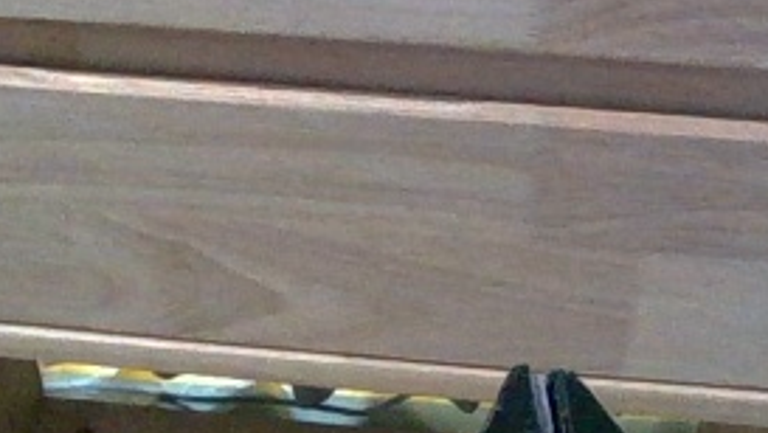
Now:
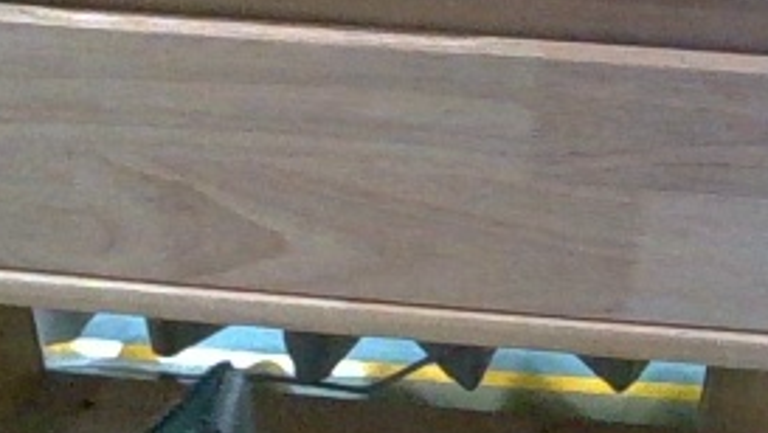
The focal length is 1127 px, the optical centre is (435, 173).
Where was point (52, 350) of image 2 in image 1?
[50, 371]
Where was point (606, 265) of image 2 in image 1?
[603, 325]
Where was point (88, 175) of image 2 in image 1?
[85, 234]
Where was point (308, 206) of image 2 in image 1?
[305, 265]
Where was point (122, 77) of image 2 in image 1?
[119, 139]
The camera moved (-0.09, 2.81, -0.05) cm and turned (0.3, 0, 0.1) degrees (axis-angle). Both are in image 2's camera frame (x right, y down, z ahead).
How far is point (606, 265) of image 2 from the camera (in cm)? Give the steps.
Same point in image 1: (603, 325)
Lens distortion: small
Corrected for the turn = (603, 325) rotated by (-0.3, 0, -0.1) degrees = (603, 331)
Parallax in y = 331 − 265 = 66 px
Pixels from centre = 331 − 173 = 158 px
Depth = (focal length × move down − pixels from centre × move ahead) ÷ parallax = (1127 × 2.81 − 158 × (-0.05)) ÷ 66 = (3166.87 − (-7.9)) ÷ 66 = 3174.77 ÷ 66 = 48.1 cm
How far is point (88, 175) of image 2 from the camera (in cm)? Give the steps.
Same point in image 1: (85, 234)
Lens distortion: small
Corrected for the turn = (85, 234) rotated by (-0.3, 0, -0.1) degrees = (85, 241)
Parallax in y = 241 − 175 = 66 px
Pixels from centre = 241 − 173 = 68 px
Depth = (focal length × move down − pixels from centre × move ahead) ÷ parallax = (1127 × 2.81 − 68 × (-0.05)) ÷ 66 = (3166.87 − (-3.4)) ÷ 66 = 3170.27 ÷ 66 = 48.0 cm
